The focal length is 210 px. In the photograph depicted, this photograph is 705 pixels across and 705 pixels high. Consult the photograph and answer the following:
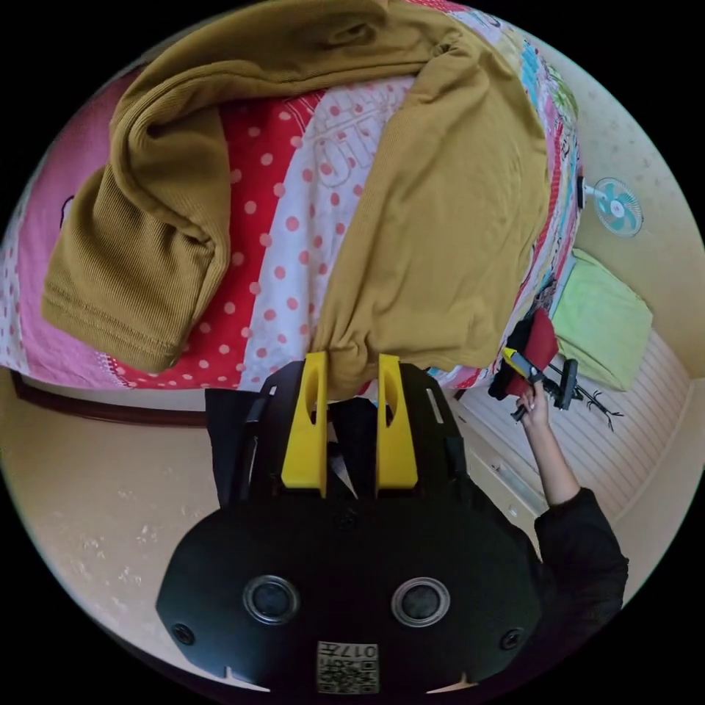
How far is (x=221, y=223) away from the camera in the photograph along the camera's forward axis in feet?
0.248

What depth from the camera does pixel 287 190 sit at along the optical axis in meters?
0.095

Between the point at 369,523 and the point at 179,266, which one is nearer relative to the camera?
the point at 369,523

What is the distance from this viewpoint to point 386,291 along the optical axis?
0.180m

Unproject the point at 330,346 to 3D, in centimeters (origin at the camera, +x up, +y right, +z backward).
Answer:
(1.1, -2.2, -17.3)

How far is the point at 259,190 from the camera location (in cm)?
8.9

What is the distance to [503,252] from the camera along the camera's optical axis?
275 mm

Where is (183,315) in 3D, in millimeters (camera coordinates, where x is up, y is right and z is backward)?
(24, -93, -87)

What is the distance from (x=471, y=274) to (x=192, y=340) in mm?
314

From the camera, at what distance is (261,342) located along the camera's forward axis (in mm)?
146

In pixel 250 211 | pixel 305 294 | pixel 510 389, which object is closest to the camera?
pixel 250 211

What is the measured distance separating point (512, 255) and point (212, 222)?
1.473ft

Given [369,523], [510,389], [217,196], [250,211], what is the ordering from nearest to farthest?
[369,523] < [217,196] < [250,211] < [510,389]

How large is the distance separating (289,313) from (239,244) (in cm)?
5.7

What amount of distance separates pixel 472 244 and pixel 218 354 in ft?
0.973

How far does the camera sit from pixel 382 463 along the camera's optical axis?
6.7 centimetres

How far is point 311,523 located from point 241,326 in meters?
0.128

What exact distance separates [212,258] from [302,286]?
0.060 meters

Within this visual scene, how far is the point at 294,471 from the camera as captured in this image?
6.4 cm

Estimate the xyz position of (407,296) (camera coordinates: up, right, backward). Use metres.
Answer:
(0.064, 0.053, -0.201)

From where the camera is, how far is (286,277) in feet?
0.409

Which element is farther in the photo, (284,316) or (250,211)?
(284,316)

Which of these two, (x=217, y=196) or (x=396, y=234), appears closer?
(x=217, y=196)
